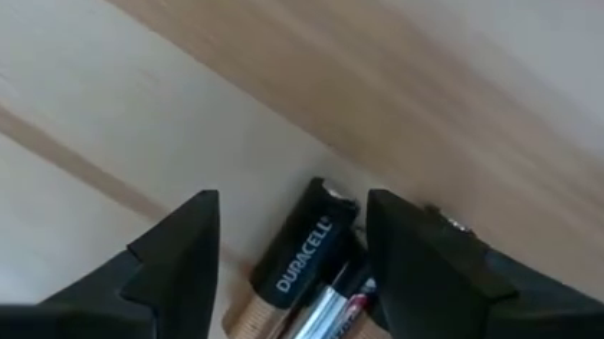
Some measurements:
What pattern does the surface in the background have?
It has pale areas crossed by diagonal tan and brown bands, like wood.
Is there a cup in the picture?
No, there's no cup in view.
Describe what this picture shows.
Two black gripper fingers are over a small group of batteries, one of them marked Duracell, on a pale wood-like surface.
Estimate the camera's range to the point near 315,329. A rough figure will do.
~13 centimetres
